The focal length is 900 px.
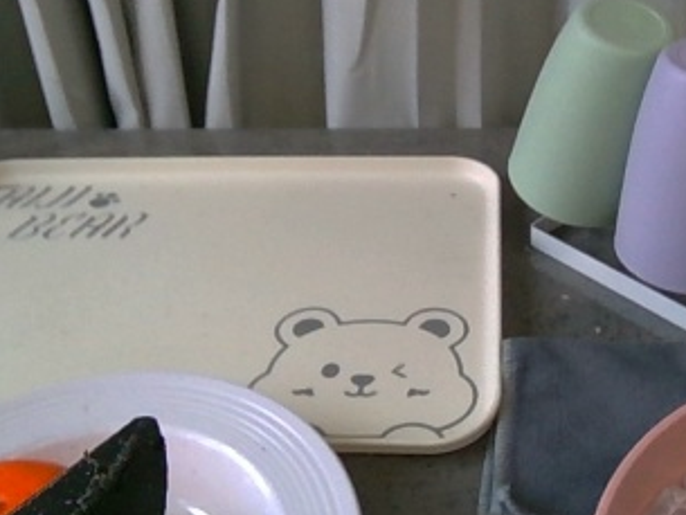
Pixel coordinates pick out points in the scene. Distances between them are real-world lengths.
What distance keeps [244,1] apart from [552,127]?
11.96 inches

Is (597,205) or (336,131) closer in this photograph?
(597,205)

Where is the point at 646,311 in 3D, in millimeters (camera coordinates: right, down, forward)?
(166, 30, 475)

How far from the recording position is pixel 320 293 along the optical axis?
20.43 inches

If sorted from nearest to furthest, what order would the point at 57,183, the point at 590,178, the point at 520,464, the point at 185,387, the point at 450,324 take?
the point at 520,464 < the point at 185,387 < the point at 590,178 < the point at 450,324 < the point at 57,183

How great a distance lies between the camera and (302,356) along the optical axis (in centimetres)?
47.3

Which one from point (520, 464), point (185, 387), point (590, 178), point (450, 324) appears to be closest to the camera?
point (520, 464)

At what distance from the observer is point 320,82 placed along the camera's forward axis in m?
0.696

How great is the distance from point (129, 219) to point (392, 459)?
28.2cm

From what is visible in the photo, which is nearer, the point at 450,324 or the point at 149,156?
the point at 450,324

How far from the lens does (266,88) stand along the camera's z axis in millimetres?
704

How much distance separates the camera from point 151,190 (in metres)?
0.638

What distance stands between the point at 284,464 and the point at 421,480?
0.065 metres

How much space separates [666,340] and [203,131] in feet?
1.330

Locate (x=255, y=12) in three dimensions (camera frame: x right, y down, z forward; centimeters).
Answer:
(-6.3, -18.0, 66.7)

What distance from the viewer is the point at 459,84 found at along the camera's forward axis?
26.20 inches

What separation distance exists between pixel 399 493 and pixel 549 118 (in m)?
0.199

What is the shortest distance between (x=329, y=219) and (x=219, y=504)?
24.7 cm

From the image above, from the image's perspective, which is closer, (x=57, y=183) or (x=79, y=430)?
(x=79, y=430)

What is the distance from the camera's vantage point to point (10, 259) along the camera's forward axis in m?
0.582

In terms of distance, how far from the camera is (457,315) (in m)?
0.487

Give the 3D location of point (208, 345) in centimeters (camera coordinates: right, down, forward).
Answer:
(-7.0, 4.7, 49.1)

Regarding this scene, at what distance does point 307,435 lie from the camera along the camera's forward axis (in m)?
0.380
